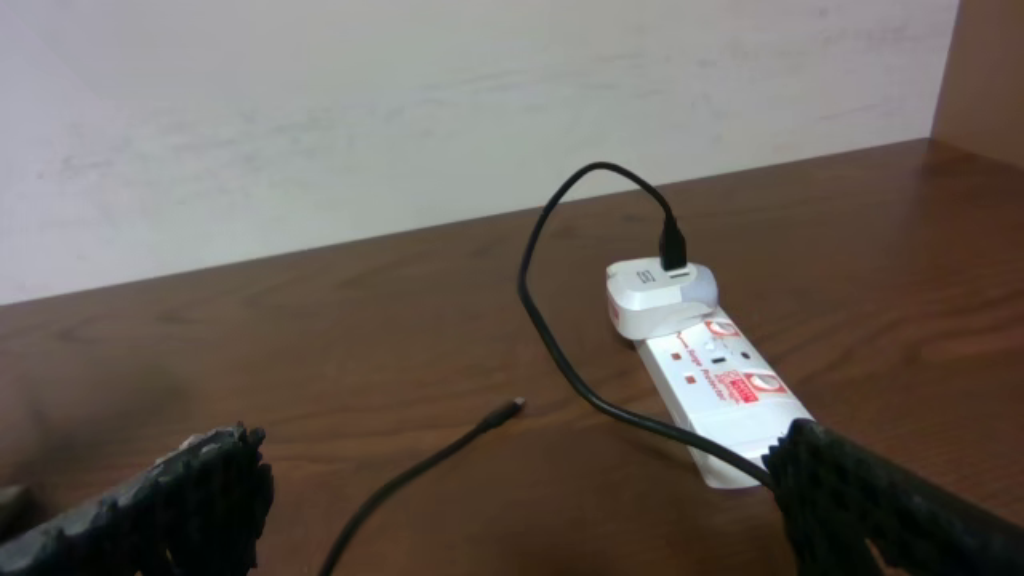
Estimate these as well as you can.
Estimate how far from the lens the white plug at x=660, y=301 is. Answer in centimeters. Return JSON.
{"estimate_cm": 33.0}
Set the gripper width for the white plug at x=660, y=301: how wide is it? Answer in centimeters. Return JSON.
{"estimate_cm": 6.9}
